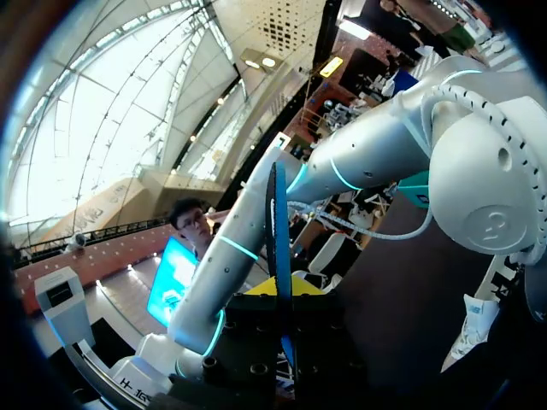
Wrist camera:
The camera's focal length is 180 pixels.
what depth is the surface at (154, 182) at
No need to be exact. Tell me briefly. Looks like 14 feet.
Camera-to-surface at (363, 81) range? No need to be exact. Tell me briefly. Somewhere near 15 feet.
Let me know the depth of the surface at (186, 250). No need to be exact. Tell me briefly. 4 feet, roughly.
